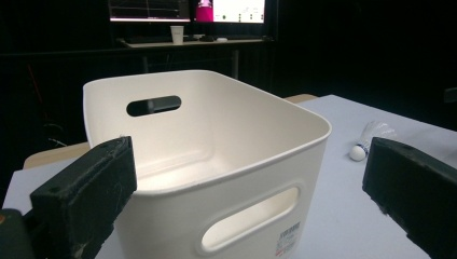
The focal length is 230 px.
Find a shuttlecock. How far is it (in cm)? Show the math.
Pixel: (376, 128)
Opposite edges: (350, 151), (388, 126)
Size in the image = sqrt((388 - 350)^2 + (151 - 126)^2) = 45 px
Physical size: about 8.1 cm
Distance = focal length * physical size / size in the image = 230 * 8.1 / 45 = 41.4 cm
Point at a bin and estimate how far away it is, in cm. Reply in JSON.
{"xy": [229, 142], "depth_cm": 36.0}
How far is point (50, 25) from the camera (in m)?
1.105
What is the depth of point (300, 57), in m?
1.410
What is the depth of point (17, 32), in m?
1.097
